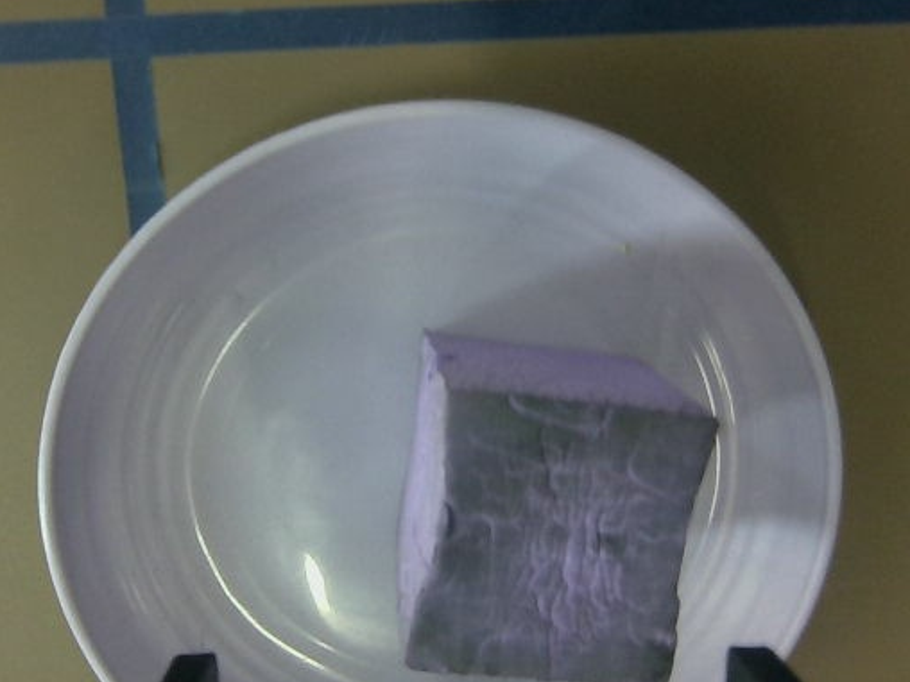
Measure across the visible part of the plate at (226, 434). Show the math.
Actual span ≈ 19.7 cm
Opposite edges: (42, 451), (839, 451)
Span in pixels = 839 − 42 = 797 px
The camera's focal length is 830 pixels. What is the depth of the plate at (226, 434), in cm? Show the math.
Depth = focal length × actual span / span in pixels = 830 × 19.7 / 797 = 20.5 cm
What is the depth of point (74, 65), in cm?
20.7
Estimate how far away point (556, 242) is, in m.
0.213
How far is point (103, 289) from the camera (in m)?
0.194
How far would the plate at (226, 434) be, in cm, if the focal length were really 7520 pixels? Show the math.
Depth = focal length × actual span / span in pixels = 7520 × 19.7 / 797 = 185.9 cm
